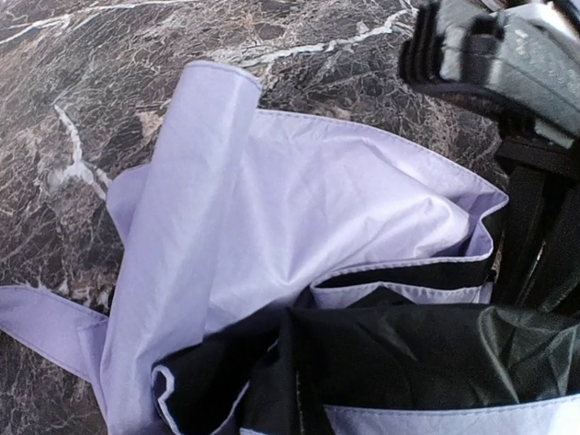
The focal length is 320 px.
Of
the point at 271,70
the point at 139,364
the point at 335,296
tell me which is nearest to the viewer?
the point at 139,364

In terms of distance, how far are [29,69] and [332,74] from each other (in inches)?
7.24

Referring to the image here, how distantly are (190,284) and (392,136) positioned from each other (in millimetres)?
103

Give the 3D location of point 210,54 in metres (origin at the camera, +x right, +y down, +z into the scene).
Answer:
(-0.041, -0.085, 0.147)

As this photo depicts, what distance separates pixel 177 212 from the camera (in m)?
0.070

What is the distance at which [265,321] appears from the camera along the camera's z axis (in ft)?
0.297

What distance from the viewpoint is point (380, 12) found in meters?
0.177

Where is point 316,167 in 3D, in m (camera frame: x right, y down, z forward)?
(0.009, -0.016, 0.104)

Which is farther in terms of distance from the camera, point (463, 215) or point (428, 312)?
point (463, 215)

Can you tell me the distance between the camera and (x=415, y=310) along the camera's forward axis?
6.9 centimetres

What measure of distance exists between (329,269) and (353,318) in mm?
22

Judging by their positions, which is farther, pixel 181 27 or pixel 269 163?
pixel 181 27

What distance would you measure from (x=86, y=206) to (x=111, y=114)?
4.7 centimetres

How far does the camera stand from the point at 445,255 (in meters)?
0.101

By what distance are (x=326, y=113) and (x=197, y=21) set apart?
0.097m

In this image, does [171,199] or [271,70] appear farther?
[271,70]

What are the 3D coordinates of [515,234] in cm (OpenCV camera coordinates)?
(8.7, 0.6, 10.0)

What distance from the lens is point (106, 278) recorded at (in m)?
0.109

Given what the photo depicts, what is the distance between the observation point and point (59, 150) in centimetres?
12.1

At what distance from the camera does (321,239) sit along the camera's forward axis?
0.093m

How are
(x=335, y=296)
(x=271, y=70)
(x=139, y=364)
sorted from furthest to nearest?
(x=271, y=70)
(x=335, y=296)
(x=139, y=364)

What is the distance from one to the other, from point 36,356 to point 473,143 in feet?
0.788

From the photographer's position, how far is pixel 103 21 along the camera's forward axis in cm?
14.8
